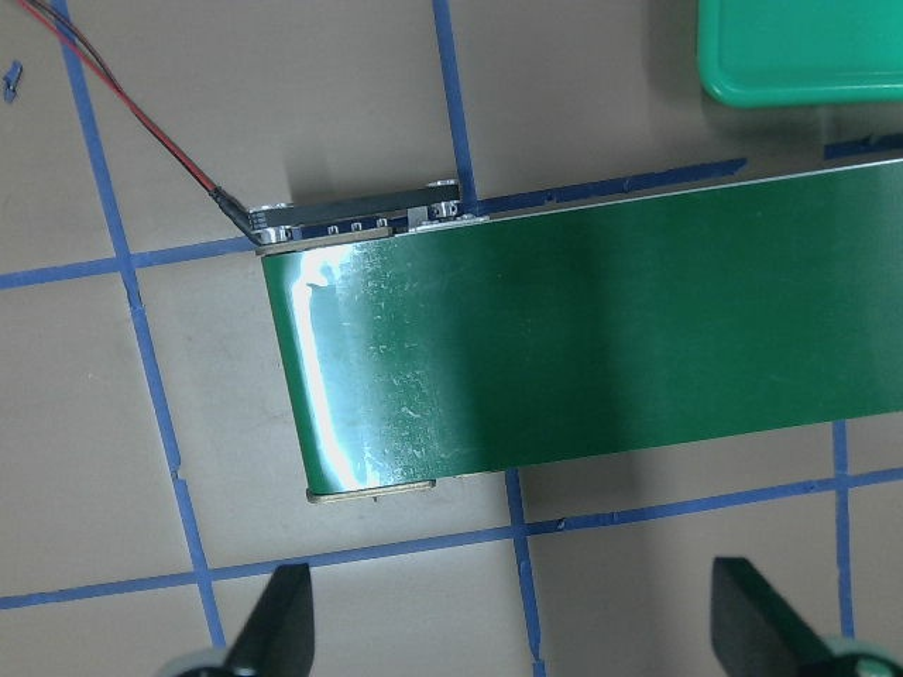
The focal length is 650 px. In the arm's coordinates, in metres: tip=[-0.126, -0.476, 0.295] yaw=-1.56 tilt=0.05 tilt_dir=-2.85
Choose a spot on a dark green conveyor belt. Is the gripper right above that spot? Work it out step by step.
Dark green conveyor belt: pixel (735, 309)
Where the gripper would land: (473, 376)
Offset right in the image ≈ 0.154 m
Offset up in the image ≈ 0.037 m
Image right, in the arm's axes = (cos(yaw), sin(yaw)) = (cos(-1.56), sin(-1.56)) = (0.011, -1.000)
Image up, in the arm's axes = (-sin(yaw), cos(yaw)) = (1.000, 0.011)
Move = offset right × image right + offset up × image up = 0.154 × (0.011, -1.000) + 0.037 × (1.000, 0.011) = (0.039, -0.154) m
New position = tip + move = (-0.126, -0.476) + (0.039, -0.154) = (-0.087, -0.630) m
Distance to move = √(0.039² + (-0.154)²) = 0.159 m
Lined up (within 0.02 m)? 0.159 ≥ 0.02, so no
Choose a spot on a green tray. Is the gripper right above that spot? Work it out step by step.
Green tray: pixel (769, 52)
Where the gripper would land: (473, 376)
Offset right in the image ≈ 0.197 m
Offset up in the image ≈ 0.196 m
Image right, in the arm's axes = (cos(yaw), sin(yaw)) = (cos(-1.56), sin(-1.56)) = (0.011, -1.000)
Image up, in the arm's axes = (-sin(yaw), cos(yaw)) = (1.000, 0.011)
Move = offset right × image right + offset up × image up = 0.197 × (0.011, -1.000) + 0.196 × (1.000, 0.011) = (0.198, -0.195) m
New position = tip + move = (-0.126, -0.476) + (0.198, -0.195) = (0.072, -0.671) m
Distance to move = √(0.198² + (-0.195)²) = 0.278 m
Lined up (within 0.02 m)? 0.278 ≥ 0.02, so no
